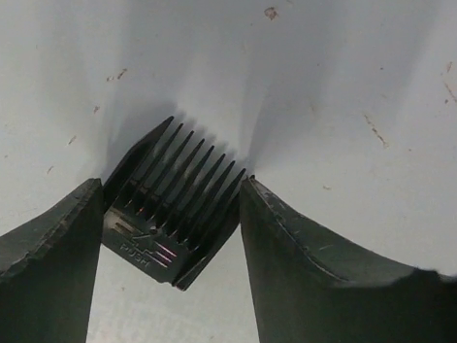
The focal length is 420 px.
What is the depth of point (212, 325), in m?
0.17
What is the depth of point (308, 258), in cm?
7.9
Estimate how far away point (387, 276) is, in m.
0.07
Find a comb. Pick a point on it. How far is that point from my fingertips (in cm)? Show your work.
Where the fingertips would meet: at (171, 188), depth ~ 14.9 cm
Comb: at (171, 187), depth ~ 14.9 cm
Ahead = object depth - fingertip depth = 14.9 - 14.9 = 0.0 cm
Right of the fingertips ~ 0.0 cm
Down from the fingertips ~ 0.0 cm
Straight-line distance = sqrt(ahead**2 + right**2 + down**2) = sqrt(0.0**2 + 0.0**2 + 0.0**2) = 0.0 cm
